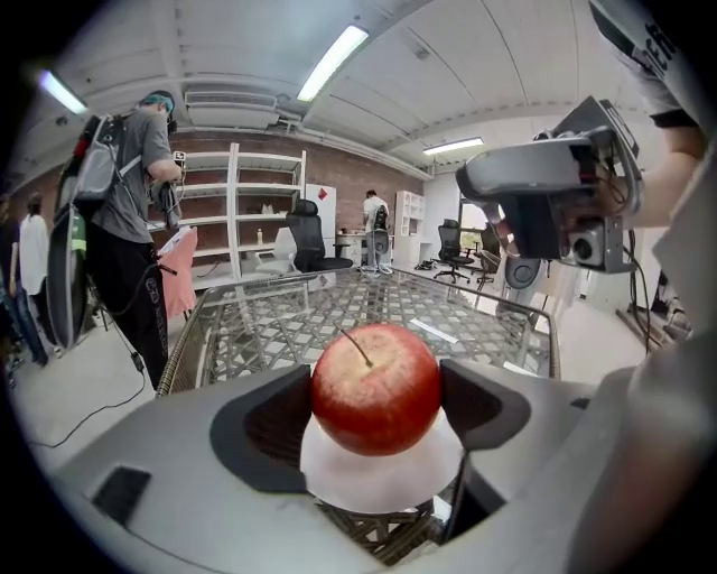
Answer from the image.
Weighing the point at (305,205) against the apple @ (375,386) for camera distance, the nearer is the apple @ (375,386).
The estimated depth of the point at (468,216) from the camera is 11ft.
The point at (437,142) sits 8ft from the camera.
The point at (420,169) is farther from the camera than the point at (431,297) by 10ft.
The point at (430,228) sits 13ft from the camera.
From the viewpoint of this photo, the point at (400,255) is 12ft away.
The apple @ (375,386) and the point at (468,216) are 14ft apart.
